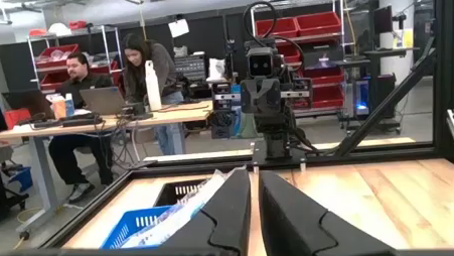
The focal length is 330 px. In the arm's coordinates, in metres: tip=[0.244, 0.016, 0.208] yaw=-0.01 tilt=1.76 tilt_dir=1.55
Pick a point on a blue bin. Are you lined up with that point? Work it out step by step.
Blue bin: pixel (136, 219)
Spot straight below the gripper: below the picture
Error right in the picture ≈ -0.162 m
Error up in the picture ≈ 0.358 m
Picture right, in the arm's axes = (cos(yaw), sin(yaw)) = (cos(-0.01), sin(-0.01)) = (1.000, -0.010)
Picture up, in the arm's axes = (-sin(yaw), cos(yaw)) = (0.010, 1.000)
Move = error right × picture right + error up × picture up = -0.162 × (1.000, -0.010) + 0.358 × (0.010, 1.000) = (-0.158, 0.360) m
Goal = tip + move = (0.244, 0.016) + (-0.158, 0.360) = (0.086, 0.376) m
Distance to move = √((-0.158)² + 0.360²) = 0.393 m
Lined up (within 0.02 m)? 0.393 ≥ 0.02, so no
